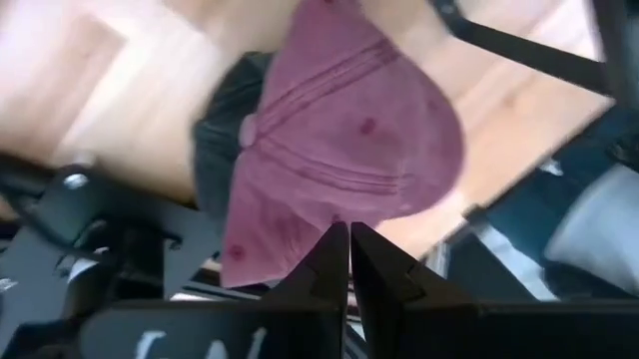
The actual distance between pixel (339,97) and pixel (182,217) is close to 16.1 cm.
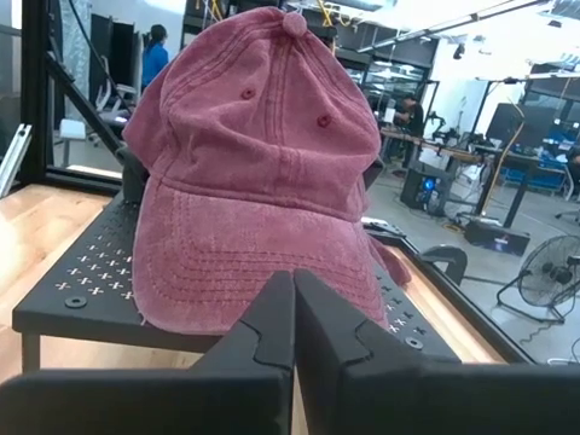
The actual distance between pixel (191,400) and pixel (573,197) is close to 645.4 cm.
